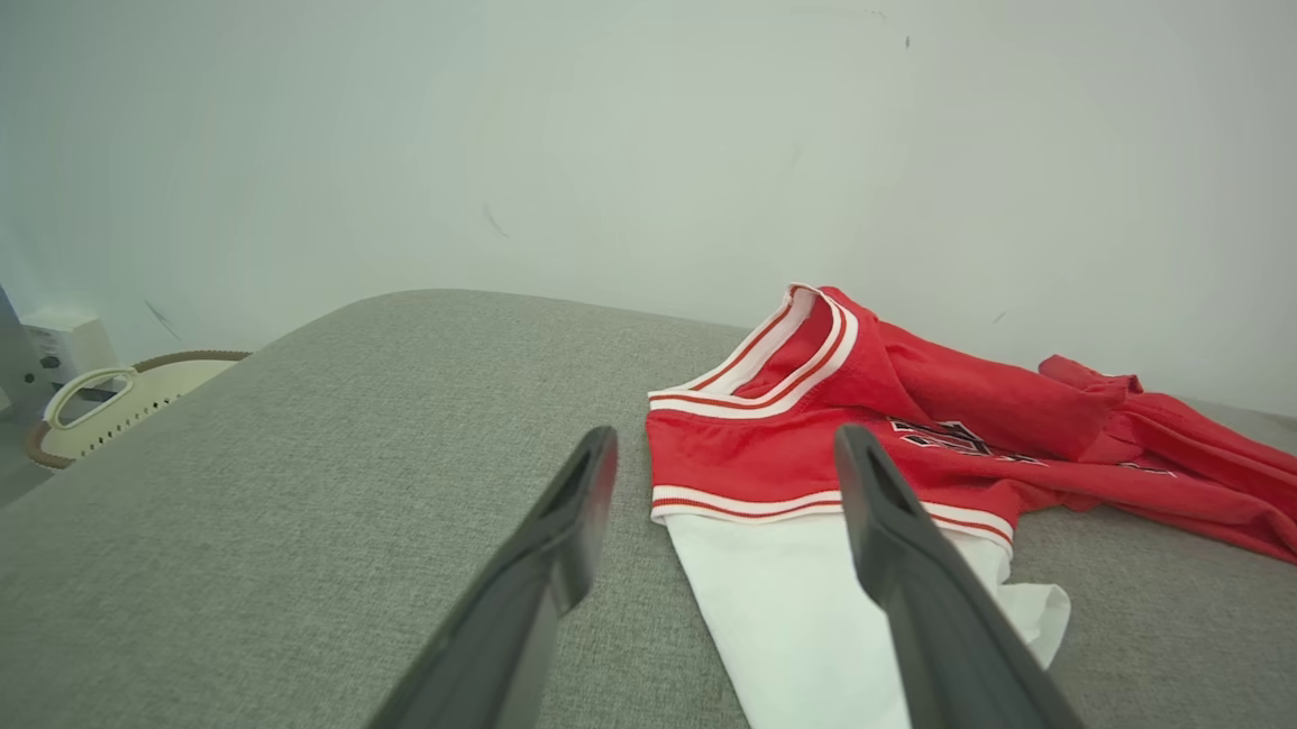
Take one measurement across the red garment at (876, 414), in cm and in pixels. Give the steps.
Actual size ≈ 33.9 cm
Opposite edges: (649, 395), (1277, 450)
Size in pixels = √((1277 - 649)² + (450 - 395)²) = 630 px
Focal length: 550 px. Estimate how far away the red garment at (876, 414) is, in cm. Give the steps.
Depth = focal length × actual size / size in pixels = 550 × 33.9 / 630 = 29.6 cm
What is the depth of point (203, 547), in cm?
20.0
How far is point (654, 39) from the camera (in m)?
0.487
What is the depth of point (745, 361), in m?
0.322
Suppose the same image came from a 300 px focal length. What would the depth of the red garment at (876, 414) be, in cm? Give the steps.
Depth = focal length × actual size / size in pixels = 300 × 33.9 / 630 = 16.1 cm
